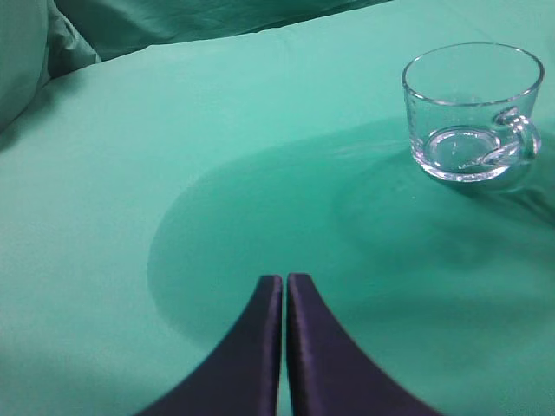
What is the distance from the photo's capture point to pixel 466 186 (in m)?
0.321

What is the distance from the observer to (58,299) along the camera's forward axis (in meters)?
0.317

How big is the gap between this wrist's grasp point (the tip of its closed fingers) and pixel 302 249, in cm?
18.7

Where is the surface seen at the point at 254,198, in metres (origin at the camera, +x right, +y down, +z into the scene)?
(-0.019, 0.004, 0.359)

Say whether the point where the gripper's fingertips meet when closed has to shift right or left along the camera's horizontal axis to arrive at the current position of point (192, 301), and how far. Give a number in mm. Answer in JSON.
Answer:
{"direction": "left", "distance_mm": 60}

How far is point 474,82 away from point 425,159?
2.73 inches

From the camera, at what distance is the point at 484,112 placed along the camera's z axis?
27.9cm

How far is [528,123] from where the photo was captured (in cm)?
29.3

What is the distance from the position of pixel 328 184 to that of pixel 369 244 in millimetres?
75

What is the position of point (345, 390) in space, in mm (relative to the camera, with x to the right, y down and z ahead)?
(11, 31, 67)

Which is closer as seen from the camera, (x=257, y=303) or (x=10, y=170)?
(x=257, y=303)

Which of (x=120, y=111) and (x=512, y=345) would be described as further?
(x=120, y=111)

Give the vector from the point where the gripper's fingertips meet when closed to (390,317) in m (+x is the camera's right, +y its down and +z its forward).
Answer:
(0.065, 0.041, 0.133)

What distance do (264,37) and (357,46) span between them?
0.470 ft

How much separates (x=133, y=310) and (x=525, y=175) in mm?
298

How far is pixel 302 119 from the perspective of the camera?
1.428 feet

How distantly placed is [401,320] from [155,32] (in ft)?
2.026

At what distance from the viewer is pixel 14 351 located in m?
0.289

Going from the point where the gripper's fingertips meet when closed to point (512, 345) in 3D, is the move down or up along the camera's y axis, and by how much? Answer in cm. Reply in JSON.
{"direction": "down", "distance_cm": 4.9}

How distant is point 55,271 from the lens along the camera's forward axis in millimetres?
340

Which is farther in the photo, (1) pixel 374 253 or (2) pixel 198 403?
(1) pixel 374 253

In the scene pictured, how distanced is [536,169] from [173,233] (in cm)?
28.2

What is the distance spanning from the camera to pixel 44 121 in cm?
53.1

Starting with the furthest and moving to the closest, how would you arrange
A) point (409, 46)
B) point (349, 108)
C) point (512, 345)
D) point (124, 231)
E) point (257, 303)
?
point (409, 46), point (349, 108), point (124, 231), point (512, 345), point (257, 303)

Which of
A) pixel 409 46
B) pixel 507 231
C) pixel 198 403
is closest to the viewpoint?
pixel 198 403

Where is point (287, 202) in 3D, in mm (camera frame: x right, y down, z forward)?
(8, 7, 348)

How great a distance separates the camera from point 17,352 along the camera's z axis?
288 mm
